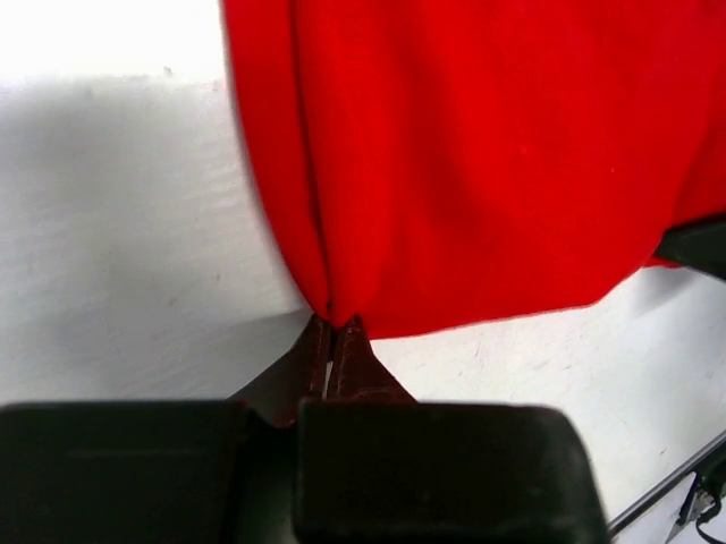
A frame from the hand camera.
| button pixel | not in frame |
